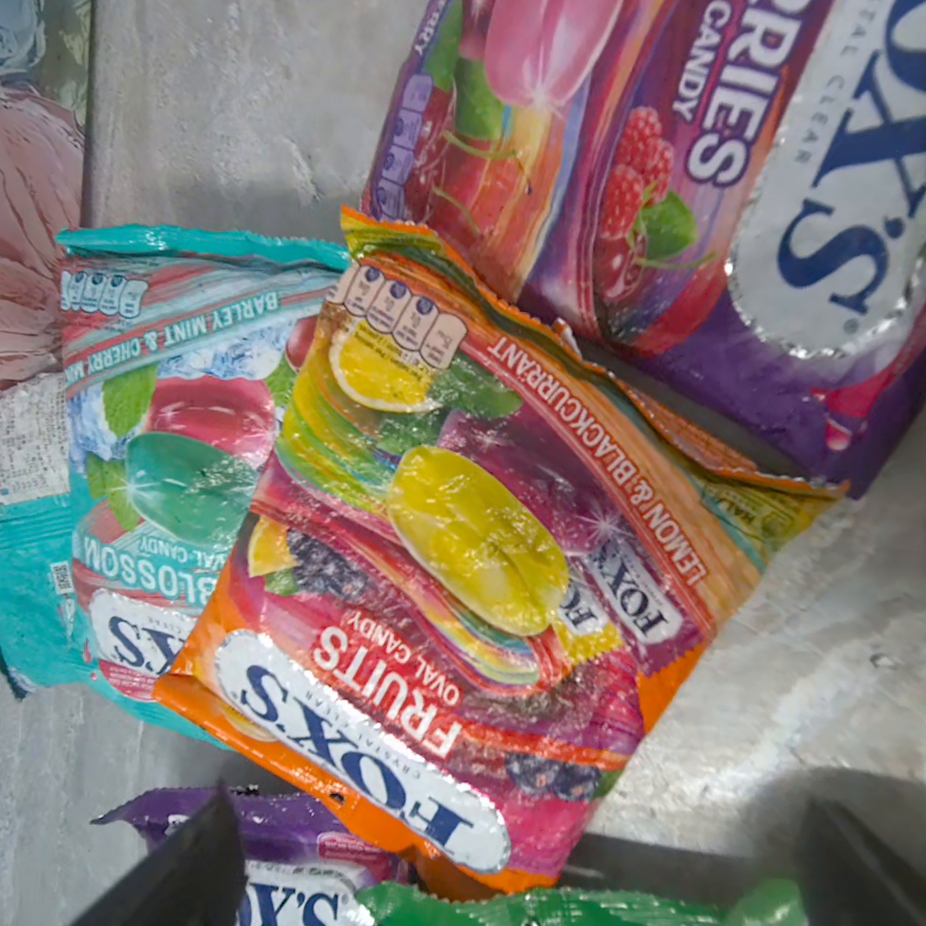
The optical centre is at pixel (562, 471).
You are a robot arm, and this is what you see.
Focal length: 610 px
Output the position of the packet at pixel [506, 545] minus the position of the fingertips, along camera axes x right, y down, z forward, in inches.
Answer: (-0.1, -1.4, 2.2)
